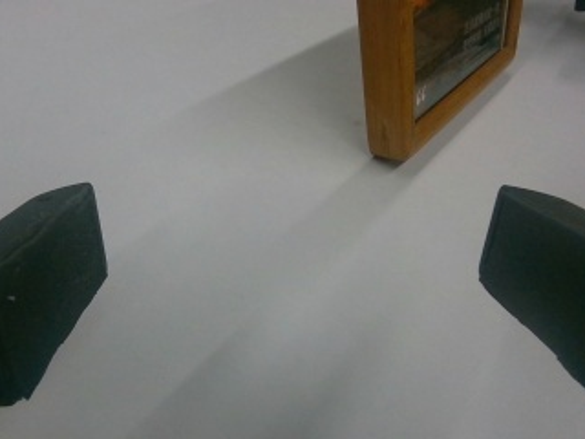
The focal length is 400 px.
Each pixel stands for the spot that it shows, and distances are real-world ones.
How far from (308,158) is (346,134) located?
0.033m

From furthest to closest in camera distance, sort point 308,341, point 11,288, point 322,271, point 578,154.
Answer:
point 578,154
point 322,271
point 308,341
point 11,288

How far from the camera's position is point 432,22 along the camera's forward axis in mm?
197

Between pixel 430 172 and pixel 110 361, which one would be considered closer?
pixel 110 361

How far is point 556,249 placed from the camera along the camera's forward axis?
2.94 inches

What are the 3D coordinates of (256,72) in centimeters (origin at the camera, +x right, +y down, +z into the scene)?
(-2.3, -9.5, 25.3)

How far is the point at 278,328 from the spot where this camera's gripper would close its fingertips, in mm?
42

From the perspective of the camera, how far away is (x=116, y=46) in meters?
0.248

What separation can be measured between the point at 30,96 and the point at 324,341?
198 mm

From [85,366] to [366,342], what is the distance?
94 mm

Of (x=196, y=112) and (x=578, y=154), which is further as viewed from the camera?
(x=578, y=154)

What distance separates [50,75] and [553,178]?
288 mm

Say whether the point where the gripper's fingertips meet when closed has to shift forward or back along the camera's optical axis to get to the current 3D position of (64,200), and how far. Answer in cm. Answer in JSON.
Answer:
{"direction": "back", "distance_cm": 3.8}

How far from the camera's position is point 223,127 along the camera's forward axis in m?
0.210

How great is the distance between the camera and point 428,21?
0.637 ft

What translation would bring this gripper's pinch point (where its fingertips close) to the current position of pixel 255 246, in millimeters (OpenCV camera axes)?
(-18, 4, 49)

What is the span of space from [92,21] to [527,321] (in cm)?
30.8

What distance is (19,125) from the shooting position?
0.186m

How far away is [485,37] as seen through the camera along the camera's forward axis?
25.3 centimetres

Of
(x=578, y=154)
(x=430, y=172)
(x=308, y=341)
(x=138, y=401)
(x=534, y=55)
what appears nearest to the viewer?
(x=138, y=401)

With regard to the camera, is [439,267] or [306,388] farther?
[439,267]

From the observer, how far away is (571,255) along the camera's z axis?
0.072 meters

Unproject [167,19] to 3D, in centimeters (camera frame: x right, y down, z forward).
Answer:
(-9.3, -14.8, 28.4)

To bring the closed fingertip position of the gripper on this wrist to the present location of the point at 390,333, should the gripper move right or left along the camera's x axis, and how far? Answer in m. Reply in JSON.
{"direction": "right", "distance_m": 0.032}

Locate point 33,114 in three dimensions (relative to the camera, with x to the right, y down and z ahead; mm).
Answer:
(-133, -54, 193)

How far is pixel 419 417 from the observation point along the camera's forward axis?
0.419ft

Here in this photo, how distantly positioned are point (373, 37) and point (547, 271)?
0.137 metres
